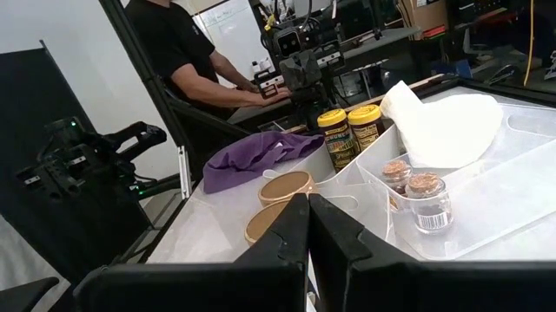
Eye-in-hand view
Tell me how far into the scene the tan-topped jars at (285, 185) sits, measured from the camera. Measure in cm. The range from the camera to the tan-topped jars at (285, 185) is 27.9 centimeters.
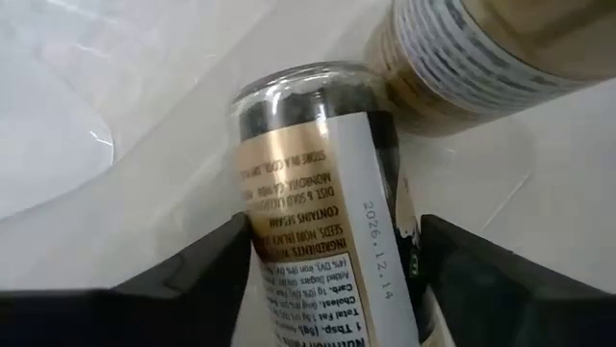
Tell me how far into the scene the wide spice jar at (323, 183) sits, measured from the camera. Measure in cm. The range from the camera to the wide spice jar at (323, 183) is 8.8 centimeters.
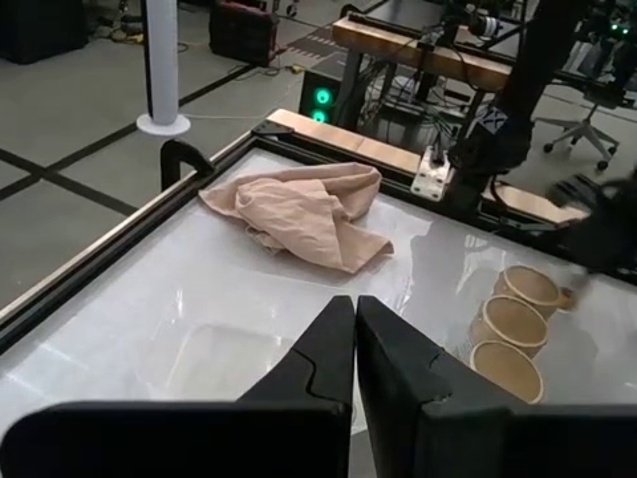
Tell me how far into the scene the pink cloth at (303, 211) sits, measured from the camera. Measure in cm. The range from the camera to the pink cloth at (303, 211) is 54.8 centimeters.
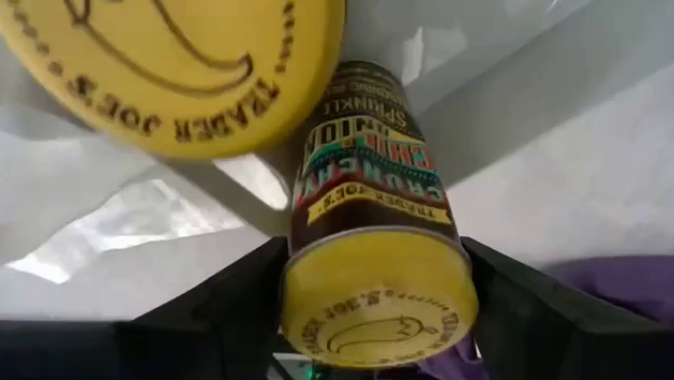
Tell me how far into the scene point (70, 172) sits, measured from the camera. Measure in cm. The range from the camera to point (70, 172) is 20.7 centimeters.
